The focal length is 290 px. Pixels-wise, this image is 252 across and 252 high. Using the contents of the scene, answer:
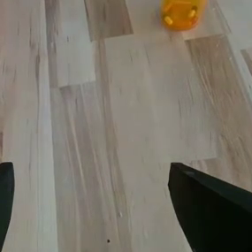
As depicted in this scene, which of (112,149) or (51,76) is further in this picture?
(51,76)

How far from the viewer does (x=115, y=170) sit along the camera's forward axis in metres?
0.23

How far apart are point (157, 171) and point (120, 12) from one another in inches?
6.91

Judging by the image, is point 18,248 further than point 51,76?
No

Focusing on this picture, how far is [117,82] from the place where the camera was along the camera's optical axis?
26.6 cm

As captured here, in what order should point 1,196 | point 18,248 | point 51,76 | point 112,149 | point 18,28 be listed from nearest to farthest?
point 1,196
point 18,248
point 112,149
point 51,76
point 18,28

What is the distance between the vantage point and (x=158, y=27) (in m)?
0.30

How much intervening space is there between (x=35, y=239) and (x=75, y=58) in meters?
0.17

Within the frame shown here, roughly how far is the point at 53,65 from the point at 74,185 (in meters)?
0.12

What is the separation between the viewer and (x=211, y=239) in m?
0.09

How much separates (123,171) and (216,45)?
0.15m

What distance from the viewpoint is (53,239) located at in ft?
0.66

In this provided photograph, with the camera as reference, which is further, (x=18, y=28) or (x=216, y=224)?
(x=18, y=28)

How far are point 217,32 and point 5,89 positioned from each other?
8.27 inches

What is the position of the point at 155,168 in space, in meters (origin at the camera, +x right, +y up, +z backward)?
(0.021, -0.033, -0.230)

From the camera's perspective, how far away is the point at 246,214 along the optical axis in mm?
74

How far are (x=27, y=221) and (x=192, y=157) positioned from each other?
135mm

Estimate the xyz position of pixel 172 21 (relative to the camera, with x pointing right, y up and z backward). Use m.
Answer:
(0.043, 0.099, -0.287)

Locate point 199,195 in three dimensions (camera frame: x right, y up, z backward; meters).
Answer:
(0.021, -0.021, -0.091)

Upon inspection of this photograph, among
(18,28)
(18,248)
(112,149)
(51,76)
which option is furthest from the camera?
(18,28)

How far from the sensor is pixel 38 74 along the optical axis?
270 millimetres

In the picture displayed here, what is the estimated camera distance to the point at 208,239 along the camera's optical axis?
0.09 metres

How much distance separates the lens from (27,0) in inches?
12.51
